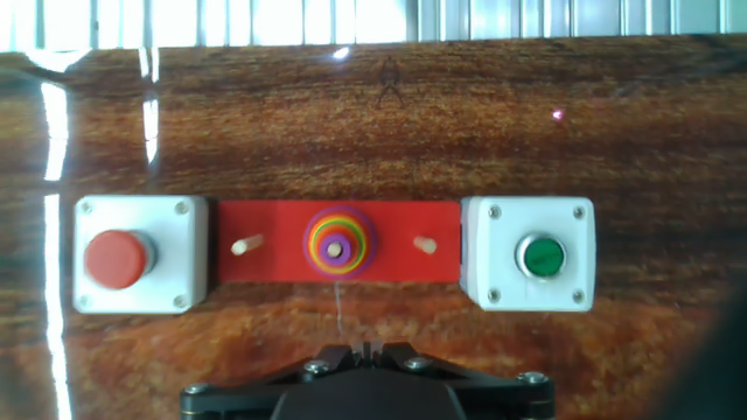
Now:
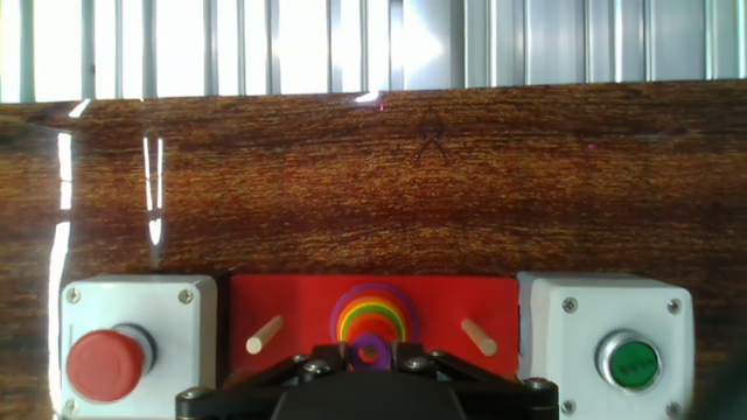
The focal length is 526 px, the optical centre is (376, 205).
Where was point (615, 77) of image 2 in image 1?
[543, 33]
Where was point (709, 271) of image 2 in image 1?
[620, 196]
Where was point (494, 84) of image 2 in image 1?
[443, 38]
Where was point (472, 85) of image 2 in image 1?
[424, 39]
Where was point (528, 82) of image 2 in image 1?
[471, 37]
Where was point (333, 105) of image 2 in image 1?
[305, 55]
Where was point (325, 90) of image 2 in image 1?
[299, 42]
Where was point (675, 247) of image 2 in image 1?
[592, 177]
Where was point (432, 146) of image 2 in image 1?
[390, 91]
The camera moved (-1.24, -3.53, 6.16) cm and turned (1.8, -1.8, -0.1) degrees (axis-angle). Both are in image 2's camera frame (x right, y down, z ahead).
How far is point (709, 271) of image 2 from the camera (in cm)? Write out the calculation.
Match in image 1: (620, 196)
Lens distortion: small
Corrected for the turn = (620, 196) rotated by (-1.8, 1.8, 0.1) degrees = (640, 213)
Shift in x = 640 − 709 = -69 px
Pixels from centre = 640 − 376 = 264 px
Depth = (focal length × move right − pixels from centre × move ahead) ÷ shift = (526 × (-1.24) − 264 × 6.16) ÷ (-69) = (-652.24 − 1626.24) ÷ (-69) = -2278.48 ÷ (-69) = 33.0 cm
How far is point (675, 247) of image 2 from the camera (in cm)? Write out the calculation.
Match in image 1: (592, 177)
Lens distortion: small
Corrected for the turn = (592, 177) rotated by (-1.8, 1.8, 0.1) degrees = (611, 194)
Shift in x = 611 − 675 = -64 px
Pixels from centre = 611 − 376 = 235 px
Depth = (focal length × move right − pixels from centre × move ahead) ÷ shift = (526 × (-1.24) − 235 × 6.16) ÷ (-64) = (-652.24 − 1447.6) ÷ (-64) = -2099.84 ÷ (-64) = 32.8 cm
